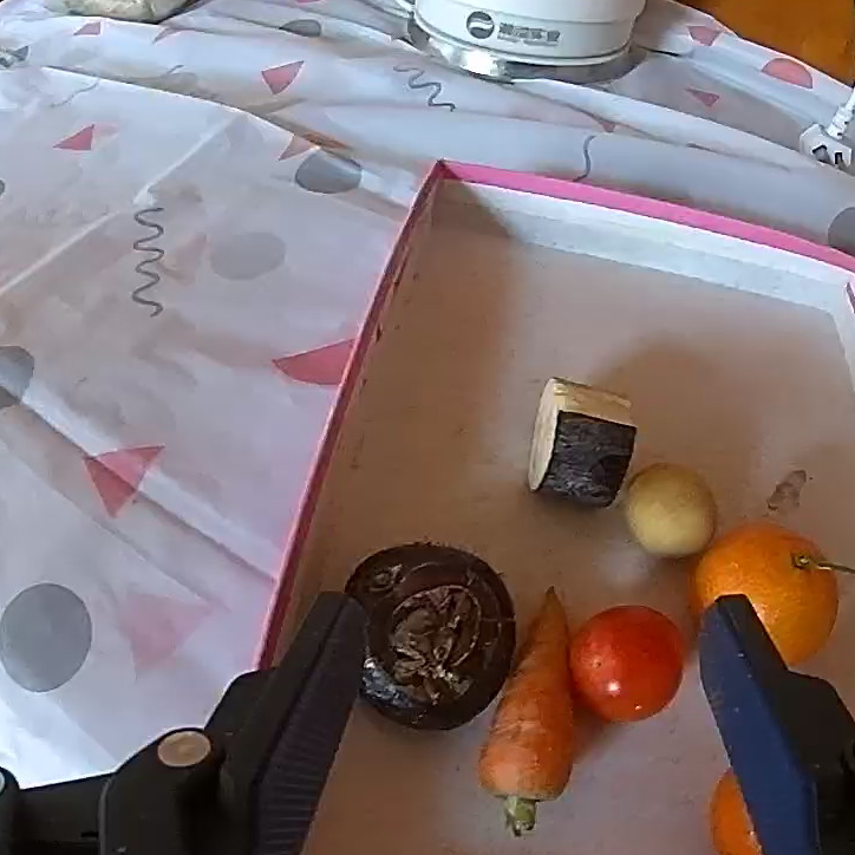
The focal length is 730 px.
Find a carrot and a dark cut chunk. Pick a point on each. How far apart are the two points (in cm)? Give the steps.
Carrot: pixel (536, 716), depth ≈ 15.3 cm
Dark cut chunk: pixel (583, 441), depth ≈ 19.2 cm
Gap in the image plane ≈ 6.2 cm
Depth gap = 19.2 - 15.3 = 3.9 cm
Straight-line distance = sqrt(gap in the image plane^2 + depth gap^2) = sqrt(6.2^2 + 3.9^2) = 7.3 cm
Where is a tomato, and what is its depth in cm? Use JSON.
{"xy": [627, 663], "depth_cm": 16.0}
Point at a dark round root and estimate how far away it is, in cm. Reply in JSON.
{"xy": [432, 633], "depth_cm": 15.7}
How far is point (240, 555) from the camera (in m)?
0.186
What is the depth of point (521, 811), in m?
0.144
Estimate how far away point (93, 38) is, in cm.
37.7
